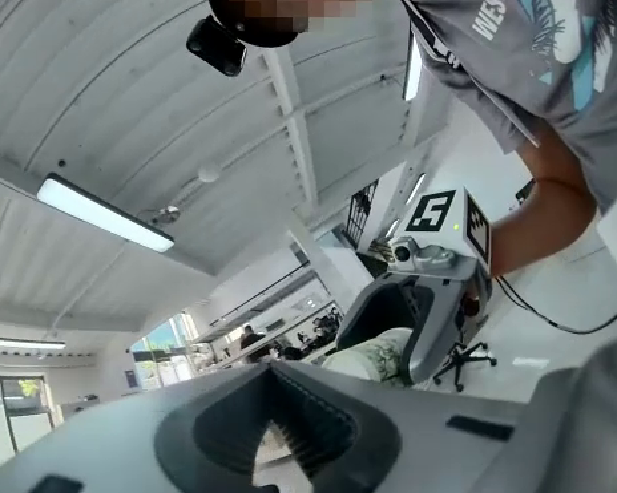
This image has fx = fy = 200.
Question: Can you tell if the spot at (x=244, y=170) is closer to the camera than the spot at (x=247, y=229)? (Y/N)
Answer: Y

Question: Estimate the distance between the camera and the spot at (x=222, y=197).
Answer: 2.21 m

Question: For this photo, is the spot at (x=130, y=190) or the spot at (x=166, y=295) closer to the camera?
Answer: The spot at (x=130, y=190)

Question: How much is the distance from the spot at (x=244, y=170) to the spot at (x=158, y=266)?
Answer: 1.78 m

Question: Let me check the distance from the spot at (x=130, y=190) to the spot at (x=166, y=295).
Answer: 2.35 m

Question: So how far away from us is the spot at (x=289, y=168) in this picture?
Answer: 2.54 m

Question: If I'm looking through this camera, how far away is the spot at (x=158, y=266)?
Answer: 2.31 m

